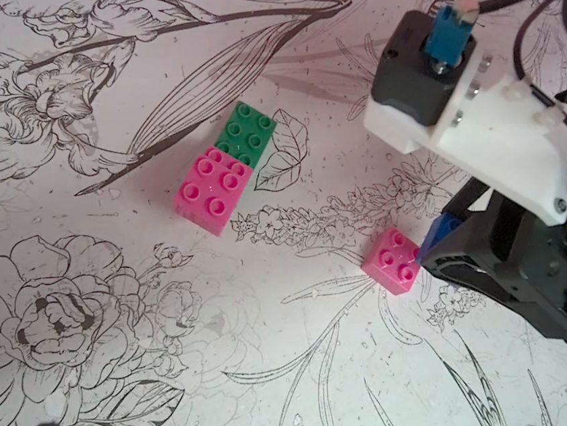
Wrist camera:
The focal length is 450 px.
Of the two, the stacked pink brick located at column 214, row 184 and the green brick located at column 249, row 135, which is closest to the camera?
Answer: The stacked pink brick, by the look of it.
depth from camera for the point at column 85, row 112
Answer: 31.0 centimetres or so.
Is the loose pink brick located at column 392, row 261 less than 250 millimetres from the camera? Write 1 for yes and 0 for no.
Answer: 0
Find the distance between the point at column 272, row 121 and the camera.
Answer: Roughly 31.9 centimetres from the viewpoint.
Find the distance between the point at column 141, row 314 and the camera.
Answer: I'd say 28.2 centimetres.
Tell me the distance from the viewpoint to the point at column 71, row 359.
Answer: 26.8 centimetres.
